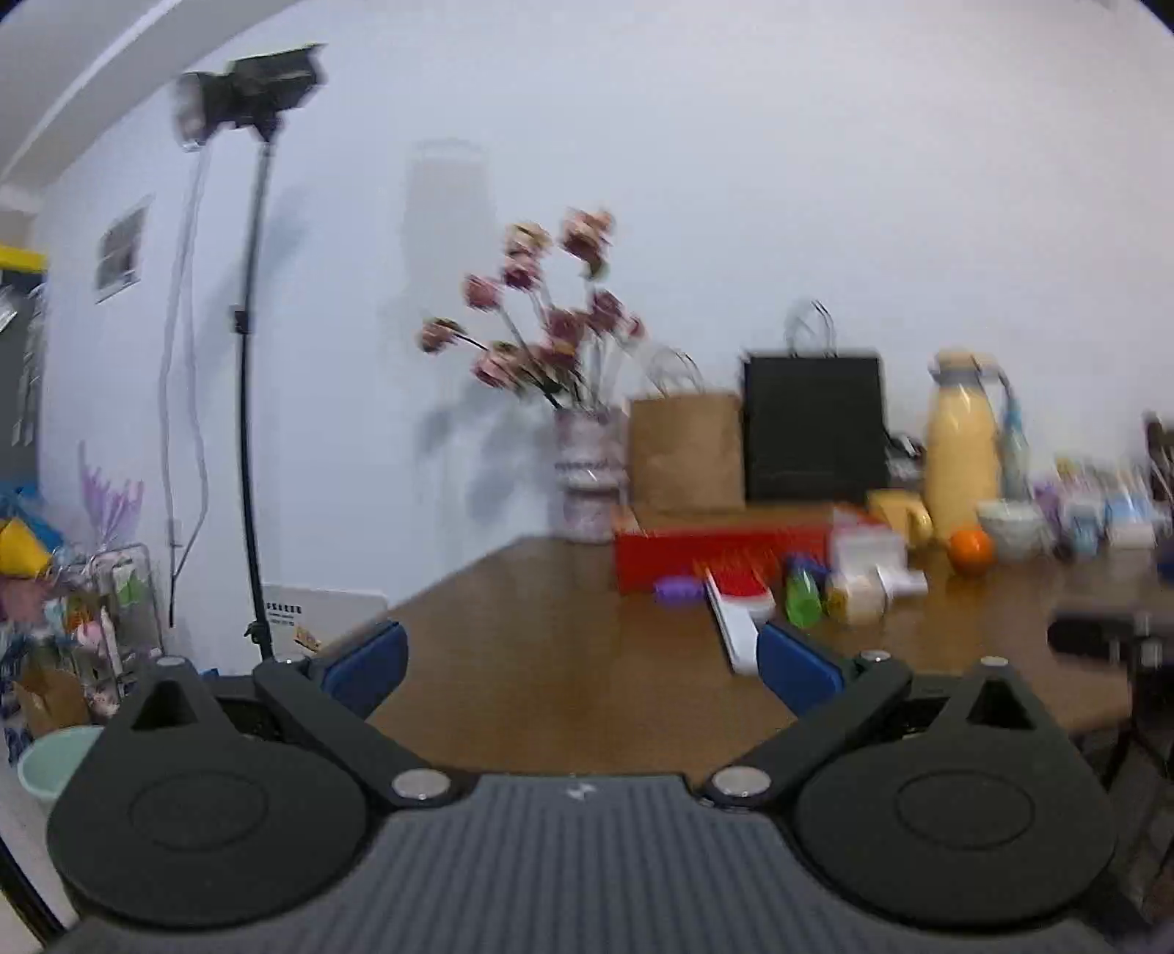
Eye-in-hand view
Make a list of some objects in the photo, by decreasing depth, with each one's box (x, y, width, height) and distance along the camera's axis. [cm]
- brown paper bag: [628, 392, 117, 119], 96.4 cm
- pink flower vase: [555, 408, 71, 136], 93.9 cm
- yellow mug: [867, 489, 66, 58], 72.6 cm
- yellow thermos jug: [924, 350, 83, 192], 70.8 cm
- purple object: [1033, 482, 30, 57], 67.2 cm
- red box: [614, 503, 256, 90], 60.6 cm
- white bowl: [977, 500, 69, 61], 57.0 cm
- purple object: [654, 576, 52, 29], 56.4 cm
- orange fruit: [947, 525, 49, 52], 55.2 cm
- white remote control: [705, 571, 71, 104], 47.3 cm
- green bottle: [785, 561, 37, 67], 46.3 cm

